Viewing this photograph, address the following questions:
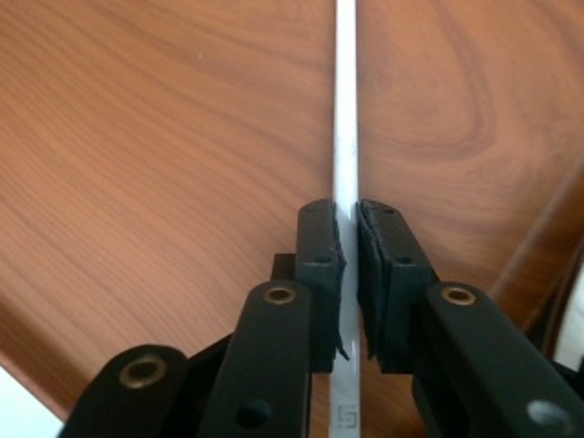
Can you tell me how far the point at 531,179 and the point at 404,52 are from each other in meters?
0.055

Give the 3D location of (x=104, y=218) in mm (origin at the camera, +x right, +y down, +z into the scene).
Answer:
(-55, 0, 120)

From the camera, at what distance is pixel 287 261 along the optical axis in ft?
0.287

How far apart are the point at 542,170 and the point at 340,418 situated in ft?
0.295

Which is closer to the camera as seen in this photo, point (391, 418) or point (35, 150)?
point (391, 418)

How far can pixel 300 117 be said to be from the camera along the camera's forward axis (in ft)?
0.396

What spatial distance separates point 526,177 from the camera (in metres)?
0.113

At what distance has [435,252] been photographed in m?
0.111

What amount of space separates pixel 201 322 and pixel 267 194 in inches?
1.61

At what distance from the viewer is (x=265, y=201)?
0.117m

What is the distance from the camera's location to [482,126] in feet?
0.382

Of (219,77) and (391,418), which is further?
(219,77)

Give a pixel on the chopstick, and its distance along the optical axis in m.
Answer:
[345,110], 0.109 m

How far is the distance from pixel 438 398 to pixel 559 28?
121mm

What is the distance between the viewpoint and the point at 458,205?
113mm

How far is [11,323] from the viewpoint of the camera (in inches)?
4.52

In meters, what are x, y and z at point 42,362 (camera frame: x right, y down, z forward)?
(-0.068, 0.039, 0.111)
